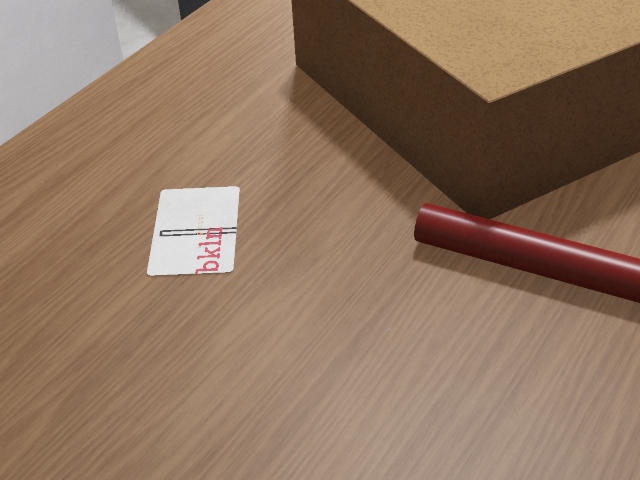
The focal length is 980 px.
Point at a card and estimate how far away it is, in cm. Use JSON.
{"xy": [195, 232], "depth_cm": 63.9}
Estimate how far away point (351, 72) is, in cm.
71.0
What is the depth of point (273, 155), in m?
0.70
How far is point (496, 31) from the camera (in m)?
0.63
